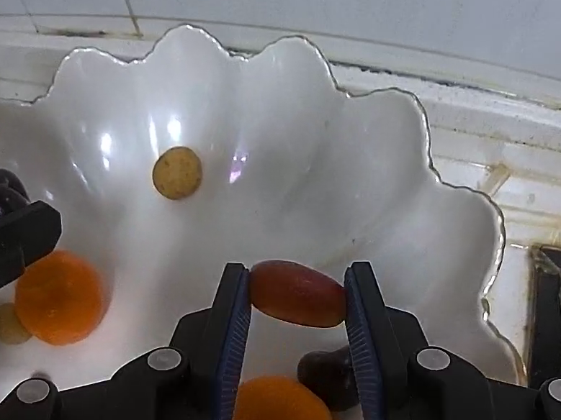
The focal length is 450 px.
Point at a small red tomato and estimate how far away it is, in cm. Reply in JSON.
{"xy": [292, 292], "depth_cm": 11.8}
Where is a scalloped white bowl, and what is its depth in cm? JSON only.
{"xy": [320, 175], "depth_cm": 21.8}
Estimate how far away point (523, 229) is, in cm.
21.9
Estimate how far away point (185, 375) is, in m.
0.075
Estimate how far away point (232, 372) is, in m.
0.085
